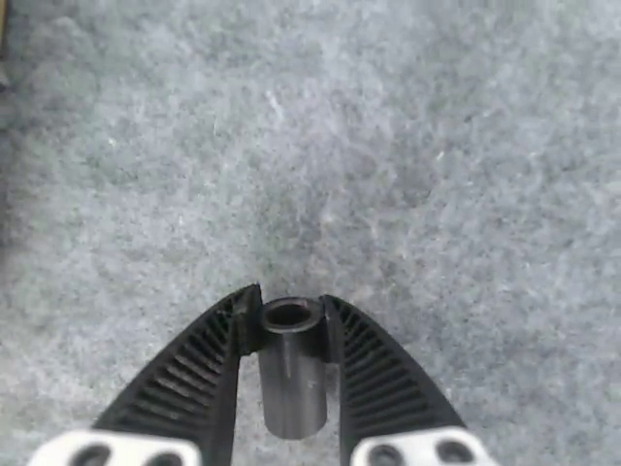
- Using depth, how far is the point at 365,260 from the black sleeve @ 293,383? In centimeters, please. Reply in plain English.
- I'd say 4.0 centimetres.
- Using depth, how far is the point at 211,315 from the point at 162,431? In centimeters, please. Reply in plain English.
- I'd say 3.4 centimetres.
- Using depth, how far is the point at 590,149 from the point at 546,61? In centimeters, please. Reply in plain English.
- I'd say 2.8 centimetres.
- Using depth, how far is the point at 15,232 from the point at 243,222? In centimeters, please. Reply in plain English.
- I'd say 6.6 centimetres.
